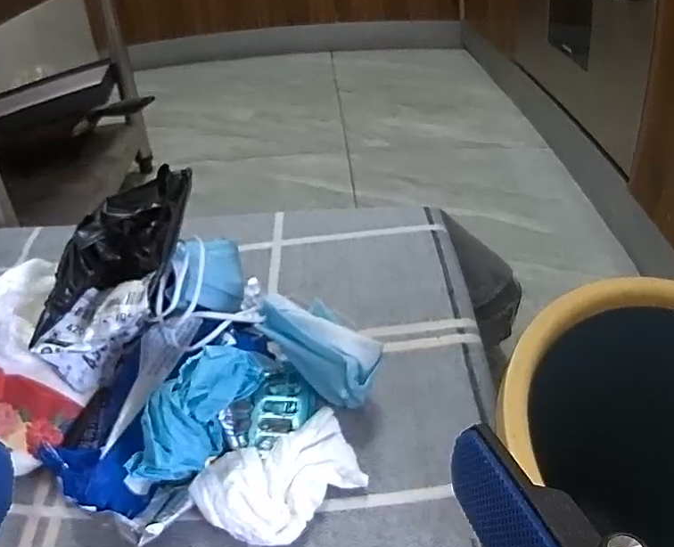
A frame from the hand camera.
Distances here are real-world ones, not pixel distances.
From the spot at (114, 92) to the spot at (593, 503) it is 1026 millimetres.
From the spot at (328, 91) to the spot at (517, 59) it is 503 millimetres.
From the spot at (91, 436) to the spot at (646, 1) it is 843 millimetres.
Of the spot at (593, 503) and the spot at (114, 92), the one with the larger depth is the spot at (114, 92).
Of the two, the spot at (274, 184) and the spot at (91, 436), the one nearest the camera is the spot at (91, 436).
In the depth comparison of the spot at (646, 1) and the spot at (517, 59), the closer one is the spot at (646, 1).
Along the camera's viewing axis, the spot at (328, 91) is 1402 millimetres out.
